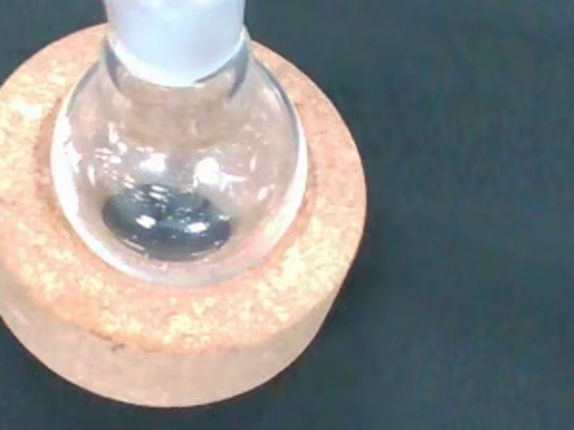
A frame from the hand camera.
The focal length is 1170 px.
The spot at (x=507, y=298) has a depth from the camera of 27.1 cm.
The spot at (x=438, y=238) has a depth from the camera of 27.5 cm.
The spot at (x=70, y=189) lies at roughly 22.4 cm from the camera.
A string stretched from the spot at (x=334, y=415) to the spot at (x=71, y=160) would measure 7.7 cm.
The z-distance from the camera to the spot at (x=233, y=281) is 22.5 cm.
The distance between the lens and the spot at (x=71, y=160) is 22.5 cm.
The image puts the spot at (x=334, y=415) at a depth of 24.7 cm.
